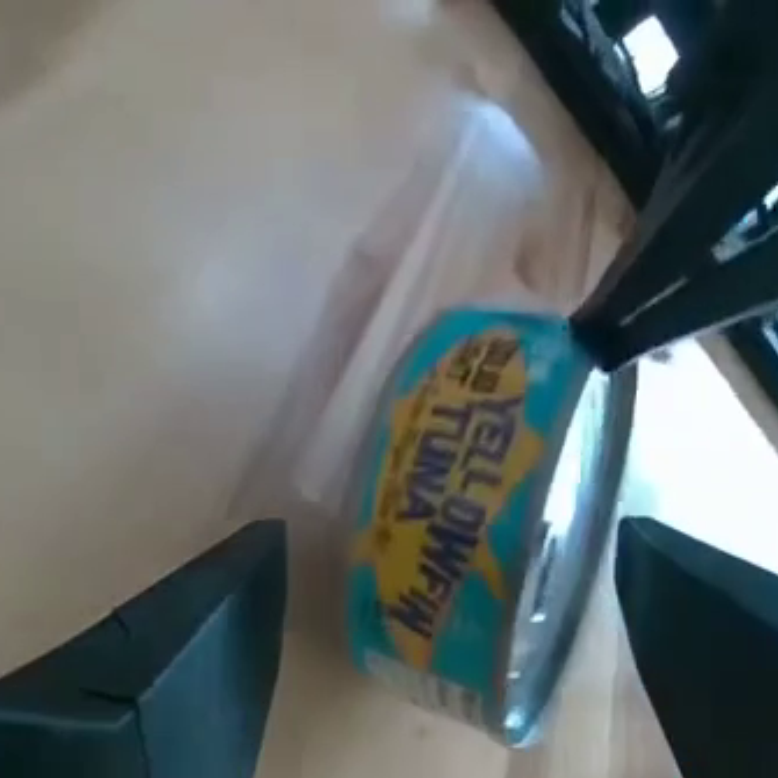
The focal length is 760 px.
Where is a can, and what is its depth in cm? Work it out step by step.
Position in the image: (498, 437)
Edges: (411, 700), (550, 313)
Size in the image = √((550 − 411)² + (700 − 313)²) = 411 px
Actual size ≈ 7.2 cm
Distance = focal length × actual size / size in the image = 760 × 7.2 / 411 = 13.3 cm
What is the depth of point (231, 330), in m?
0.17
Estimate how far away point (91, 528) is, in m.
0.13
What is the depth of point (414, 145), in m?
0.27
